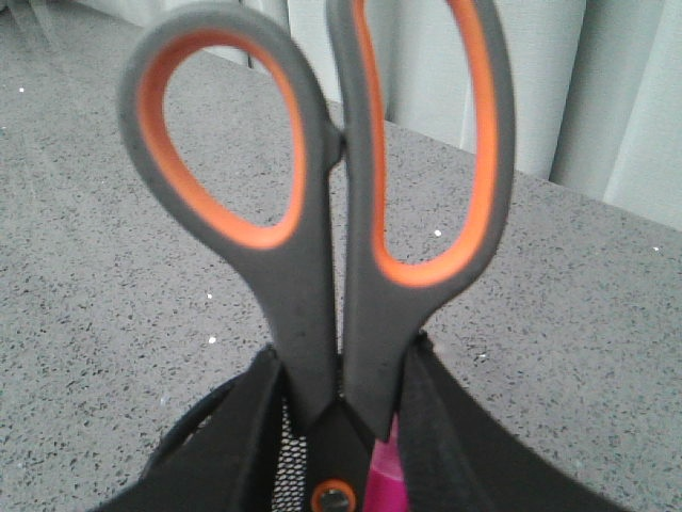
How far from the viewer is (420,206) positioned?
0.36 metres

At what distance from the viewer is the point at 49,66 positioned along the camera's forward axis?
578 millimetres

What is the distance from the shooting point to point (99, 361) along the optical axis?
0.882 feet

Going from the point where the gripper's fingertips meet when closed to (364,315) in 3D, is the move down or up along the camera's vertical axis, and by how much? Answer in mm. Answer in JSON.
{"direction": "up", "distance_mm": 19}

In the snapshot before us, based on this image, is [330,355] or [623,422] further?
[623,422]

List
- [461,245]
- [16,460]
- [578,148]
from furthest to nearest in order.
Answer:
[578,148] → [16,460] → [461,245]

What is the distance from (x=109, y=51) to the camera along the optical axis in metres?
0.61

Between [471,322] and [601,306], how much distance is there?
0.07 metres

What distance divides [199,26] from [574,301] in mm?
270

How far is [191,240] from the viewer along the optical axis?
0.34 m

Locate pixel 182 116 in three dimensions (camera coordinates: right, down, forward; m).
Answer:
(-0.148, -0.117, 0.478)

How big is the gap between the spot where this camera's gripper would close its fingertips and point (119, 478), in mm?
156

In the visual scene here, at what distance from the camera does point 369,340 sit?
0.328ft

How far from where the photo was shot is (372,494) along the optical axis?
12.9 centimetres

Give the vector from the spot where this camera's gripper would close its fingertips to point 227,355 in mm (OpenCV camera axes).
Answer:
(-61, 25, 153)

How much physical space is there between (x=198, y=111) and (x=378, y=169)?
0.44 m

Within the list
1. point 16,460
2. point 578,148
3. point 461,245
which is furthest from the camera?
point 578,148

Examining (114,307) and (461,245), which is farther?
(114,307)

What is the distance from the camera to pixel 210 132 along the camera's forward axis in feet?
1.49

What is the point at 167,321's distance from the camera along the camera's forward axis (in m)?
0.29

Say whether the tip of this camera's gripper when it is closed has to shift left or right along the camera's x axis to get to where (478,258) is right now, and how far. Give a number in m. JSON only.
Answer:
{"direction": "right", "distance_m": 0.023}

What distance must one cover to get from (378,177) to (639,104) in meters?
0.30

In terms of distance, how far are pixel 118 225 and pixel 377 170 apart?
1.021ft

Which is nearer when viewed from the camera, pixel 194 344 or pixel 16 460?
pixel 16 460

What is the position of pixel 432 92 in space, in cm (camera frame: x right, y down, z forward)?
(7.3, -12.7, 43.7)

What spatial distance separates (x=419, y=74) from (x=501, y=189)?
1.248ft

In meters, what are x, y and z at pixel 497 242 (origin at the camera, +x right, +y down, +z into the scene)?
(0.027, 0.000, 0.094)
